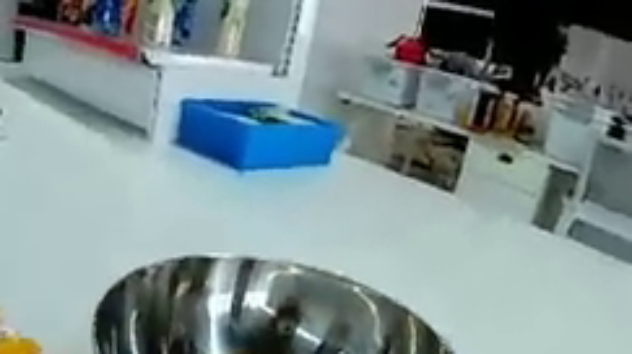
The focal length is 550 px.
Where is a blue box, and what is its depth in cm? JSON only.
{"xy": [222, 131], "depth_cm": 95.8}
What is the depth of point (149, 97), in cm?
100.0
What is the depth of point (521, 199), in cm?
227.4
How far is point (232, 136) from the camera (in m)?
0.946
